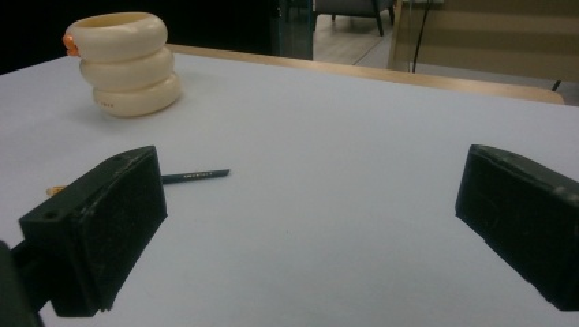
Q: Let me check the distance from the sheet at column 298, row 190 to the spot at column 153, row 74.
A: Close to 22.3 cm.
Q: Let me check the distance from the spot at column 66, row 164 to the spot at column 388, row 235.
A: Close to 29.4 cm.
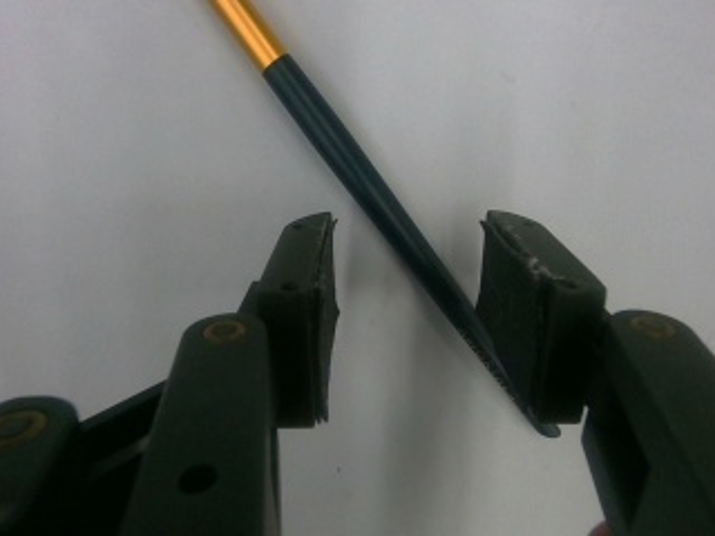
Q: Let me check the distance from the spot at column 383, row 309 to the dark shaft at column 394, row 224.
A: Close to 2.1 cm.
Q: Let me check the distance from the spot at column 59, row 228 to the spot at column 184, row 126.
A: Close to 3.8 cm.
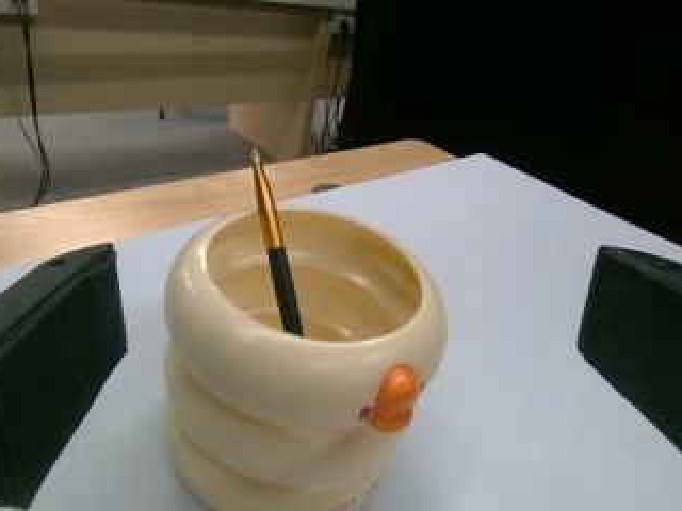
Q: Let me check the distance from the spot at column 499, row 335 to the spot at column 101, row 69.
A: Close to 140.2 cm.
Q: Let me check the distance from the spot at column 548, row 256 to the spot at column 363, row 86.
A: Close to 117.9 cm.
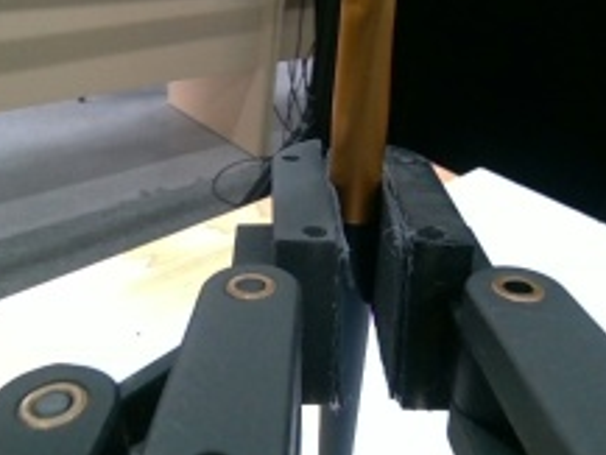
Q: Let me check the distance from the spot at column 367, row 448 to the spot at column 115, row 73.
A: Close to 143.8 cm.
Q: Let me check the distance from the slim brown stick at column 361, row 65 to the spot at column 523, row 361.
A: Close to 4.8 cm.
